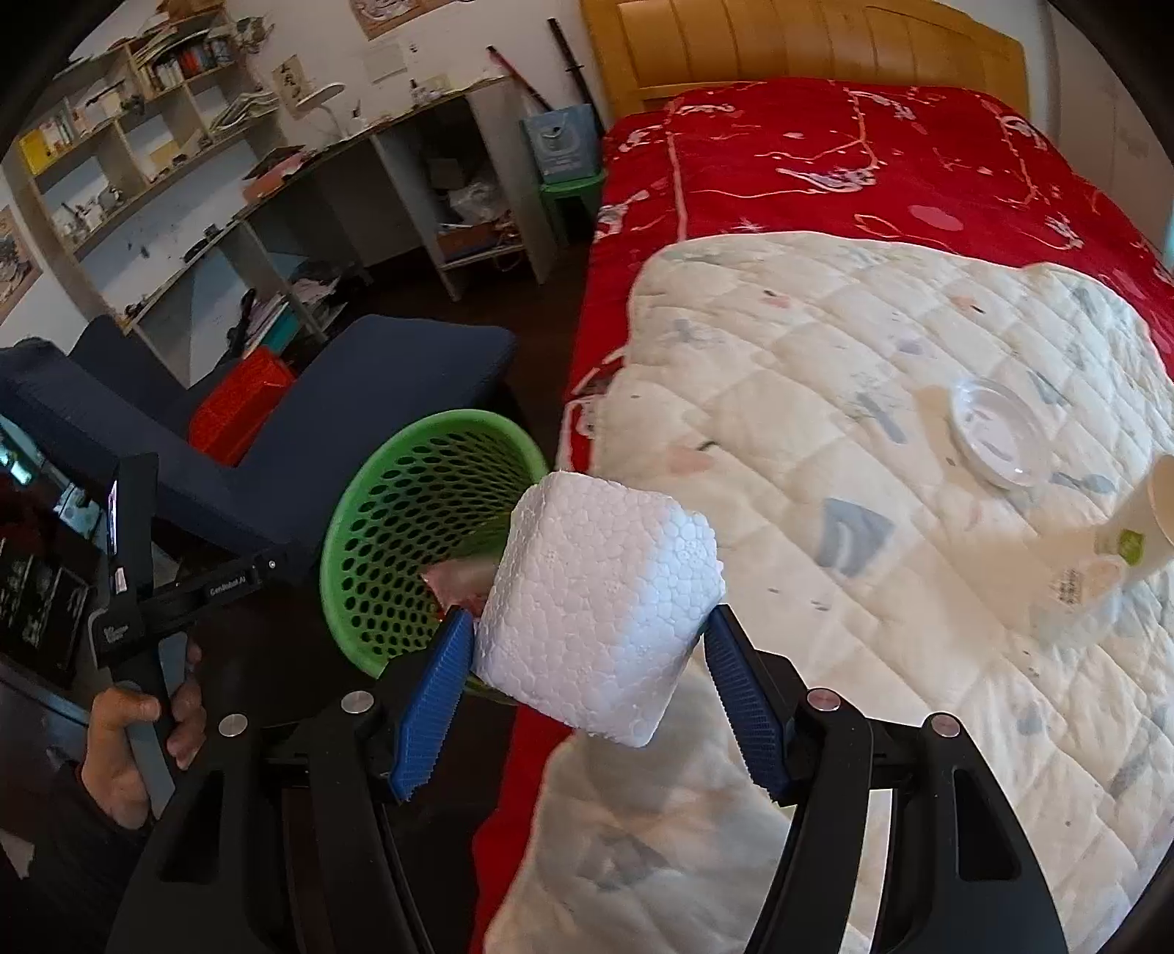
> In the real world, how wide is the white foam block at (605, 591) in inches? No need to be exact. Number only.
2
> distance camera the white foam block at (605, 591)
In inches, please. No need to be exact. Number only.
4
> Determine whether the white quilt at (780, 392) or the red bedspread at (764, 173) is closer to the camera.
white quilt
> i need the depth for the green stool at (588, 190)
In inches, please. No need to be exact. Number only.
52
